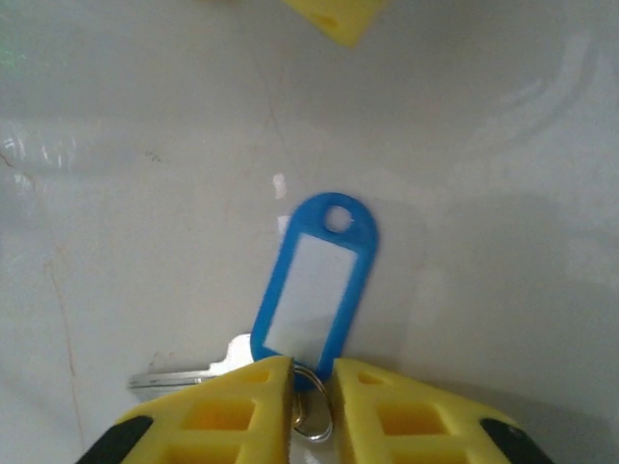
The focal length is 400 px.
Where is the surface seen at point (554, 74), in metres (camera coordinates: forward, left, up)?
(0.077, -0.048, 0.031)

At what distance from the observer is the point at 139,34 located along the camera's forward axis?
120mm

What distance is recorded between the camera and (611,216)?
0.073 metres

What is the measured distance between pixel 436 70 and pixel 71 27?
0.122m

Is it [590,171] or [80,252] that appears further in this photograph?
[80,252]

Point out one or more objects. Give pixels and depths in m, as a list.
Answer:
- blue plastic tag (316, 290): 0.095 m

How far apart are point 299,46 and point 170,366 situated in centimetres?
9.3

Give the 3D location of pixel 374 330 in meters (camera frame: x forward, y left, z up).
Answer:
(0.090, -0.015, -0.022)

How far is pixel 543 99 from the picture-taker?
7.8 cm

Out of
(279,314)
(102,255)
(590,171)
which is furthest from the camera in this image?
(102,255)

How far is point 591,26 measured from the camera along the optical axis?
0.075m

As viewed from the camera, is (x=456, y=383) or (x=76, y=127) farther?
(x=76, y=127)

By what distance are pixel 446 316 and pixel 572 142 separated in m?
0.042

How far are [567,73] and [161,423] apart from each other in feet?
0.319

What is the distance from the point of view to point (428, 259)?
8.5 cm

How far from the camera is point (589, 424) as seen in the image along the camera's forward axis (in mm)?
73

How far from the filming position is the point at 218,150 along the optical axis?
108 mm

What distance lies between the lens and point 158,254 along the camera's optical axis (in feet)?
0.376
